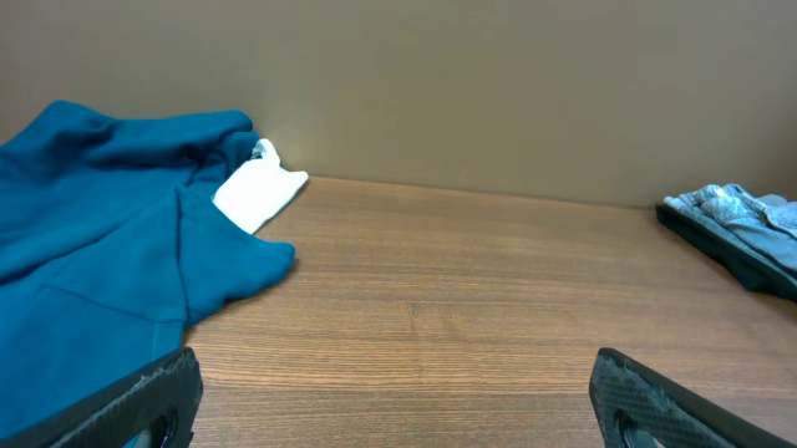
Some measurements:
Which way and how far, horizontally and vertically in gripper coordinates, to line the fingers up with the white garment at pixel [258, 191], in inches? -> left 6.7 inches / down 4.2 inches
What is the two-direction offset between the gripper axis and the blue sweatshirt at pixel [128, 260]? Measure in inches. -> left 8.6 inches / down 3.8 inches
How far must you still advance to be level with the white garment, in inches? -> approximately 15.1 inches
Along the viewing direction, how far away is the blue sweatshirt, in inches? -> approximately 12.7 inches
